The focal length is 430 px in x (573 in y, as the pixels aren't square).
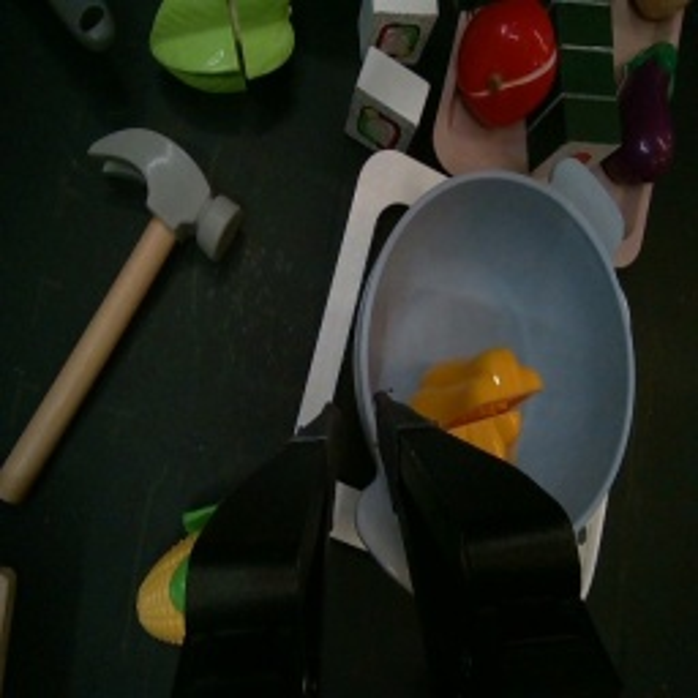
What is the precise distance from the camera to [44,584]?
0.225m

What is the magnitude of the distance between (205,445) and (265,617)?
7.49 inches

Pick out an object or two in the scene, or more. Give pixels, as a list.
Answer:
- squash (470, 399)
- grey bowl (584, 328)

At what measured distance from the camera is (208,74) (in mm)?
253

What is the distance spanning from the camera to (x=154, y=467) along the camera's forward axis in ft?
0.787

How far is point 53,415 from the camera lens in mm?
220

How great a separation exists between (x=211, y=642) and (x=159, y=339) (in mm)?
204

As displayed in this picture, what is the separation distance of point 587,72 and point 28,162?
34.1 cm

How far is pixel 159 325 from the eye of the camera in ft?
0.817

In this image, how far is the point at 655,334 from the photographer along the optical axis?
0.312m

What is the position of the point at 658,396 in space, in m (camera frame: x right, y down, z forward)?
(0.224, 0.024, 0.307)

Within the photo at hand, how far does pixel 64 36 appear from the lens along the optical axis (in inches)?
10.10

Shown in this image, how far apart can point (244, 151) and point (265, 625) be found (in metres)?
0.246

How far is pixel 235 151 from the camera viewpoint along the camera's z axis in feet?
0.887

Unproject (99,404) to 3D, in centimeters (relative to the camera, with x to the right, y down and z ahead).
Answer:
(-14.1, 2.2, 23.9)
